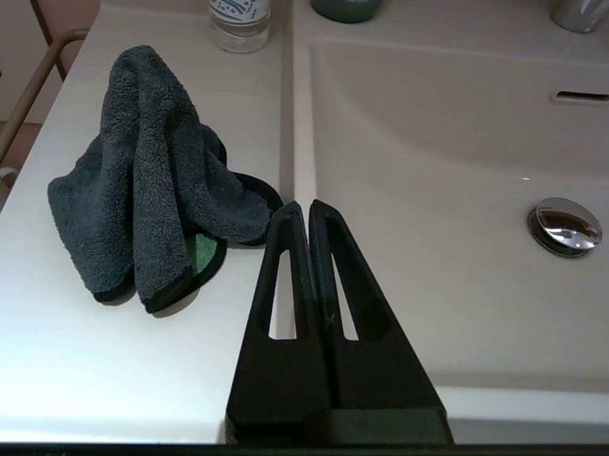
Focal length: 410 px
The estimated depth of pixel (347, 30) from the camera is 0.401 meters.
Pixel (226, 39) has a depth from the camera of 0.451 meters.
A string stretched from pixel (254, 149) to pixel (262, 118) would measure 0.044 meters.
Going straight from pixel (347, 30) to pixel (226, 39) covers 0.139 meters.
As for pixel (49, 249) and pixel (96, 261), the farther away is pixel (49, 249).
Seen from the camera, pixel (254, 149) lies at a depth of 0.371 meters.
